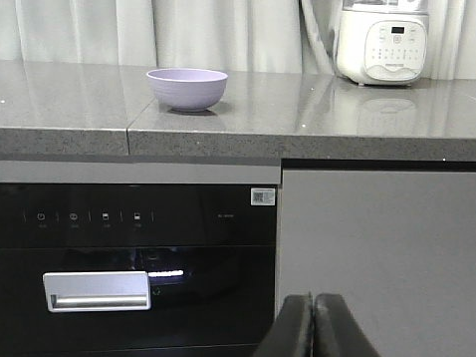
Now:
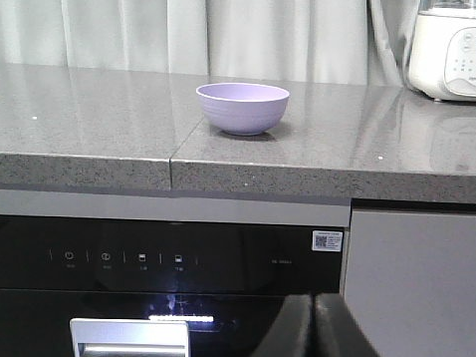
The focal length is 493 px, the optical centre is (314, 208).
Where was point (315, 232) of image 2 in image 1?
[252, 189]
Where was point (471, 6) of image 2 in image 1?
[386, 2]
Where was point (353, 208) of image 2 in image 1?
[283, 168]
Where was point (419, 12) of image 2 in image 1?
[343, 8]
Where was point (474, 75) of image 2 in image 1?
[389, 62]
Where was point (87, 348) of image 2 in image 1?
[58, 300]
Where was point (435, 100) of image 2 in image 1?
[359, 84]
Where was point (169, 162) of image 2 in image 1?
[126, 131]
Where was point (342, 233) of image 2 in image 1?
[275, 189]
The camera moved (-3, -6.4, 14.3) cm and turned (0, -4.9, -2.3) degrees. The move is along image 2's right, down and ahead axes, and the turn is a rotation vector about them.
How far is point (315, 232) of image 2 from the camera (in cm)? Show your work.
Same point in image 1: (252, 189)
Lens distortion: small
Corrected for the turn = (252, 189) rotated by (0, 4.9, 2.3) degrees = (295, 188)
Disparity in y = 188 - 232 = -44 px
Pixels from centre = 188 - 208 = -20 px
Depth = (focal length · move down - pixels from centre · move ahead) / disparity = (493 · (-6.4) - (-20) · 14.3) / (-44) = (-3155.2 - (-286)) / (-44) = -2869.2 / (-44) = 65.2 cm
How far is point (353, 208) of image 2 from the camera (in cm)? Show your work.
Same point in image 1: (283, 168)
Lens distortion: small
Corrected for the turn = (283, 168) rotated by (0, 4.9, 2.3) degrees = (327, 168)
Disparity in y = 168 - 208 = -40 px
Pixels from centre = 168 - 208 = -40 px
Depth = (focal length · move down - pixels from centre · move ahead) / disparity = (493 · (-6.4) - (-40) · 14.3) / (-40) = (-3155.2 - (-572)) / (-40) = -2583.2 / (-40) = 64.6 cm
